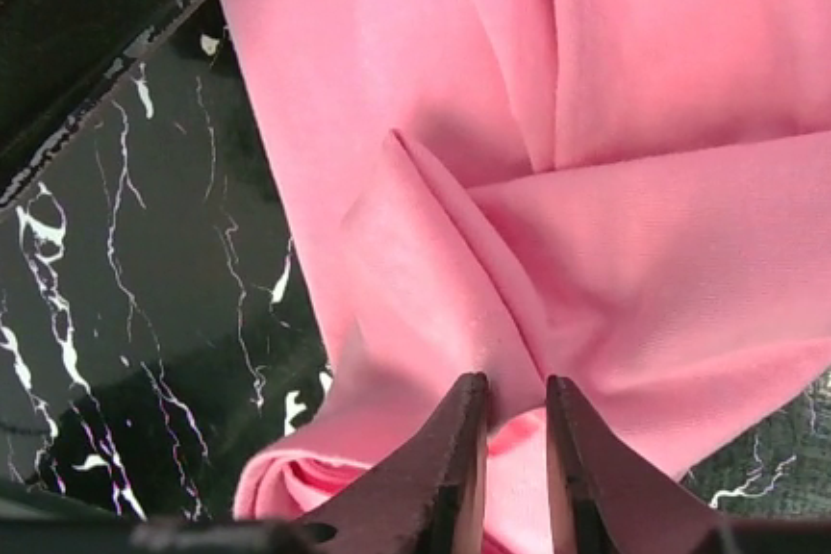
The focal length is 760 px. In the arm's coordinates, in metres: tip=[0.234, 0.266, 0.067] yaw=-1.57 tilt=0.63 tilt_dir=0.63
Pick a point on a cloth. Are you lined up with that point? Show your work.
Cloth: pixel (628, 104)
Spot straight below the gripper: (535, 371)
Gap right in the picture ≈ 0.009 m
Gap up in the picture ≈ 0.051 m
Picture right, in the arm's axes = (cos(yaw), sin(yaw)) = (cos(-1.57), sin(-1.57)) = (0.001, -1.000)
Picture up, in the arm's axes = (-sin(yaw), cos(yaw)) = (1.000, 0.001)
Move = gap right × picture right + gap up × picture up = 0.009 × (0.001, -1.000) + 0.051 × (1.000, 0.001) = (0.051, -0.009) m
Target = tip + move = (0.234, 0.266) + (0.051, -0.009) = (0.285, 0.257) m
Length of the move = √(0.051² + (-0.009)²) = 0.052 m
Lined up (within 0.02 m)? 0.052 ≥ 0.02, so no
